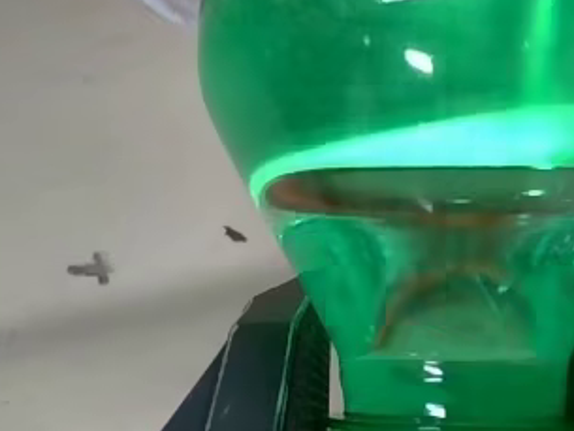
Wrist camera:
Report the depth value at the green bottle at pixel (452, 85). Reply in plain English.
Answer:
The range from the camera to the green bottle at pixel (452, 85) is 0.06 meters.
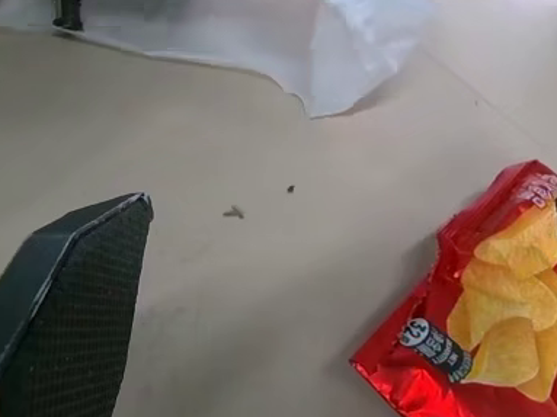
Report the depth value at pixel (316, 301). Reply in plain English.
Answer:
The range from the camera to pixel (316, 301) is 0.18 meters.
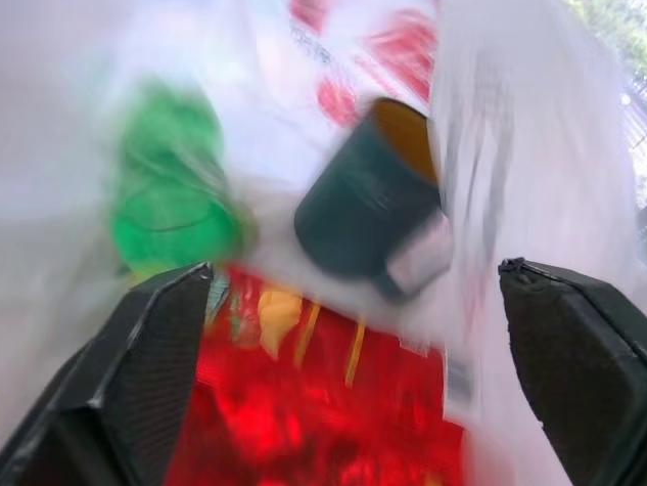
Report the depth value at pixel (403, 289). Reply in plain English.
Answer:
The range from the camera to pixel (403, 289) is 0.20 meters.
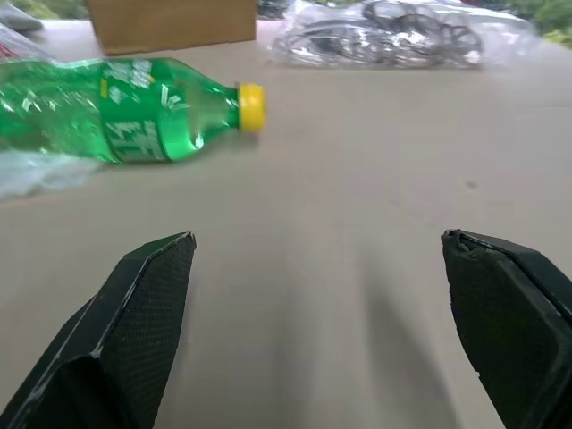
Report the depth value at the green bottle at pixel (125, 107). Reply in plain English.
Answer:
The range from the camera to the green bottle at pixel (125, 107) is 0.18 meters.
